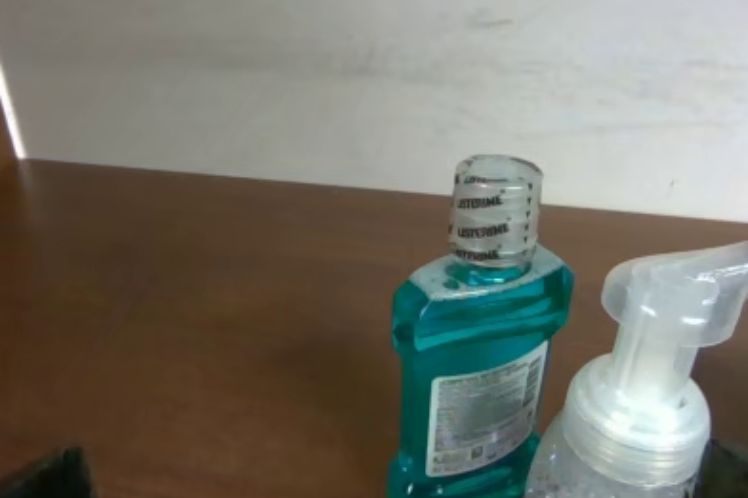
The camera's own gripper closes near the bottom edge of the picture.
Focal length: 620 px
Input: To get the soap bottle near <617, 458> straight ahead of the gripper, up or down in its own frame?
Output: down
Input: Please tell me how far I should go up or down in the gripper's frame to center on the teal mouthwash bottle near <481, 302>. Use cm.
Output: down by 4.2 centimetres
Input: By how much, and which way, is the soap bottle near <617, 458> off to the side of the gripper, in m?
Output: right by 0.061 metres
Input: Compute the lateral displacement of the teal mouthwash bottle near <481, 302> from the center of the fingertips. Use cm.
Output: right by 3.0 centimetres
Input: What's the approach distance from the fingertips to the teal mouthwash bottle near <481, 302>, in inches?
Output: approx. 4.9 inches
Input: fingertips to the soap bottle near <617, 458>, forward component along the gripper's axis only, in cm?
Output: approx. 6.0 centimetres
